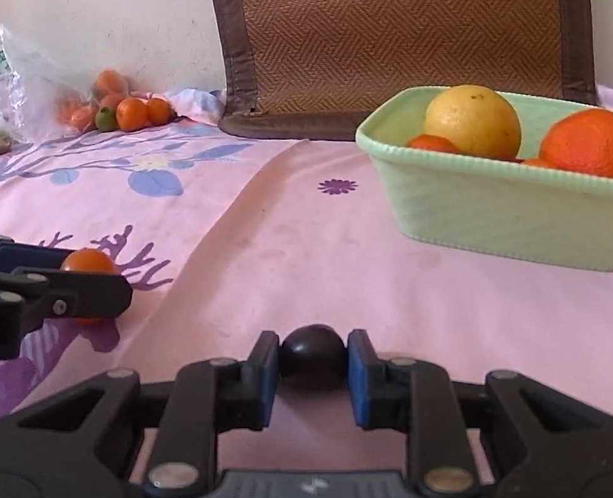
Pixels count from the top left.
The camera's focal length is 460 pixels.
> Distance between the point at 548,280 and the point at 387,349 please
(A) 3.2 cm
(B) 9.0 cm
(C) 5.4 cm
(B)
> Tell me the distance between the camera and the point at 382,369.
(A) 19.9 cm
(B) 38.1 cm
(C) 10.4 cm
(C)
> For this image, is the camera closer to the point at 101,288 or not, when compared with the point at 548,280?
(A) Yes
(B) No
(A)
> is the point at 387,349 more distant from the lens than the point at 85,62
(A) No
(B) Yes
(A)
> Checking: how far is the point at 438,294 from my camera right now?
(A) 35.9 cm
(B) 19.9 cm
(B)
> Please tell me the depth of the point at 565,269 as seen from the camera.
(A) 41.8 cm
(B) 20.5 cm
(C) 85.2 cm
(B)
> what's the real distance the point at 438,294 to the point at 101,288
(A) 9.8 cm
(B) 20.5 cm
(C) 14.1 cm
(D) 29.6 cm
(C)
